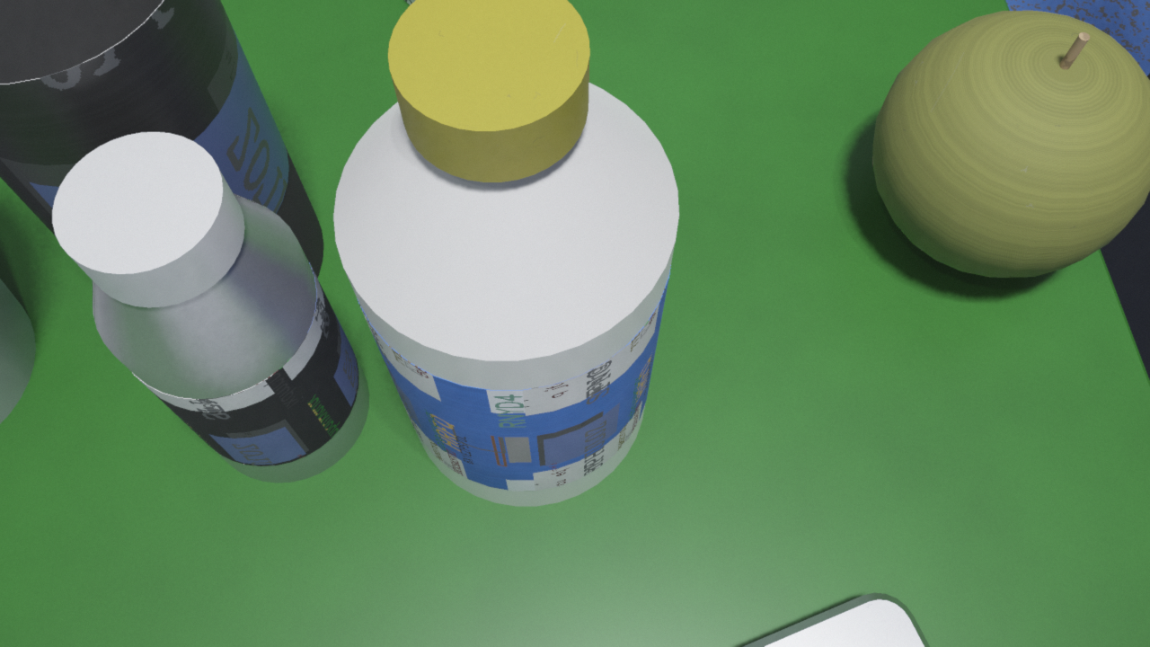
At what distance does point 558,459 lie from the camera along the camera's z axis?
225mm

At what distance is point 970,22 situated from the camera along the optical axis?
0.26 m

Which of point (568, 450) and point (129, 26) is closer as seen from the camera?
point (129, 26)

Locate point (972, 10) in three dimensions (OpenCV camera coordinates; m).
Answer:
(0.134, -0.106, 0.331)

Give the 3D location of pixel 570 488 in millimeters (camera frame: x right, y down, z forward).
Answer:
(-1, 42, 250)

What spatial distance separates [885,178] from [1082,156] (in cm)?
4.9

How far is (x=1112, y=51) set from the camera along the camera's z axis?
0.24 m

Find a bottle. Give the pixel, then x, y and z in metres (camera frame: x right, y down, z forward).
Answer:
(212, 306), at (-0.069, -0.003, 0.186)

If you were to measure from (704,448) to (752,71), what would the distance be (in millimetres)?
130

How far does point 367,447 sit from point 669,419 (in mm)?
82

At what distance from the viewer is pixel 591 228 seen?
0.16 metres

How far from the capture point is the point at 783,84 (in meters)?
0.32

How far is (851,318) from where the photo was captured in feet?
0.92

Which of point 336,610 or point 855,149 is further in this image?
point 855,149

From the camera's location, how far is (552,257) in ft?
0.53

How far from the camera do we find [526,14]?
14.9cm

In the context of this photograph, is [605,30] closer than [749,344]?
No

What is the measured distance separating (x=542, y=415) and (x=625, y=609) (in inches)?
2.96
